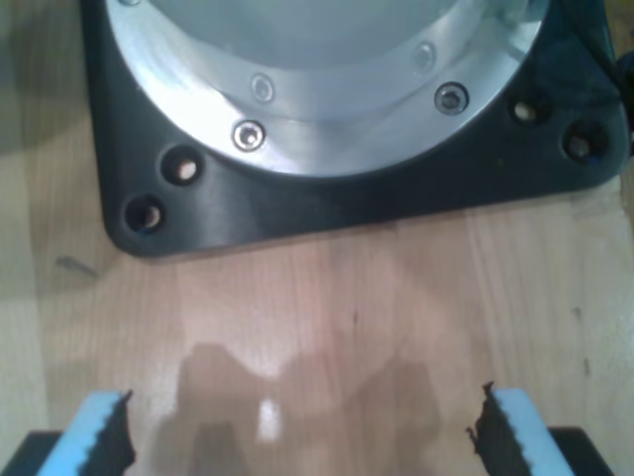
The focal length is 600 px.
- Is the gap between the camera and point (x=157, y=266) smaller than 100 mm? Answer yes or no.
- no
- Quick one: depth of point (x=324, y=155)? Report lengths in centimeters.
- 15.4 cm
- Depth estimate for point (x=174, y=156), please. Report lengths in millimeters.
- 176 mm
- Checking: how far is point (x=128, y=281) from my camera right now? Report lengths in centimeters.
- 17.6 cm
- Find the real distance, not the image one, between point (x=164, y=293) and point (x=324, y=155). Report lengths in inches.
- 2.5 in
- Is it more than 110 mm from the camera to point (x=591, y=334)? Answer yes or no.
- yes
